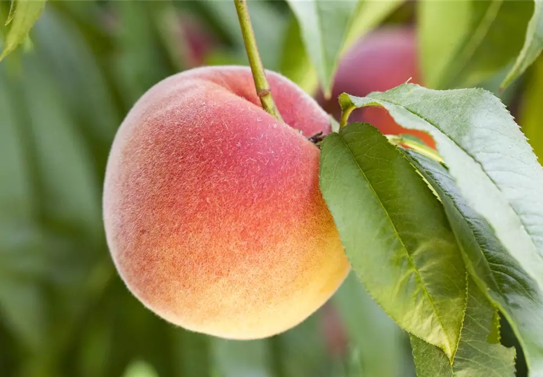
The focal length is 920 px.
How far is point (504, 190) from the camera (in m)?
0.215
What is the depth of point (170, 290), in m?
0.254
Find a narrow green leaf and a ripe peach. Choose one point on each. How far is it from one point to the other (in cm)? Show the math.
Narrow green leaf: at (394, 234), depth ≈ 23.5 cm
Ripe peach: at (222, 205), depth ≈ 24.4 cm
Difference in the image plane ≈ 4.5 cm
Depth difference = 24.4 - 23.5 = 0.9 cm
Total distance = √(difference in the image plane² + depth difference²) = √(4.5² + 0.9²) = 4.6 cm
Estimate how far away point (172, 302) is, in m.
0.257
